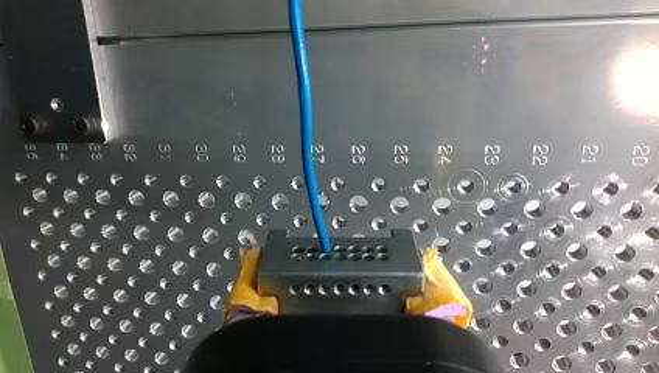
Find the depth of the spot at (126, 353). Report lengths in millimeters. 286 millimeters.
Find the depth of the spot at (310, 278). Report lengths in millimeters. 126 millimeters.
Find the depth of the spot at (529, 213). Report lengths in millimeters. 215 millimeters.
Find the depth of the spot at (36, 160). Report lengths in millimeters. 257 millimeters.
